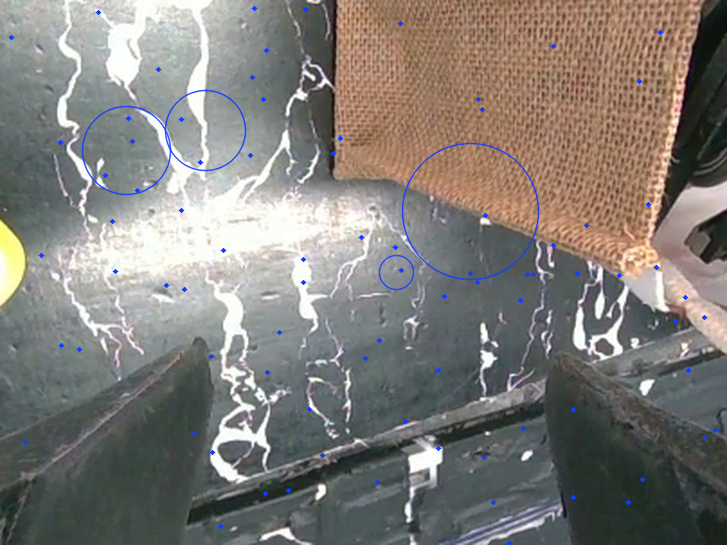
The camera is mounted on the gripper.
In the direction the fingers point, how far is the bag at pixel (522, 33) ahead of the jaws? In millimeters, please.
100
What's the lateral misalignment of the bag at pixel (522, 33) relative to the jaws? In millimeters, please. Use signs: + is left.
-41
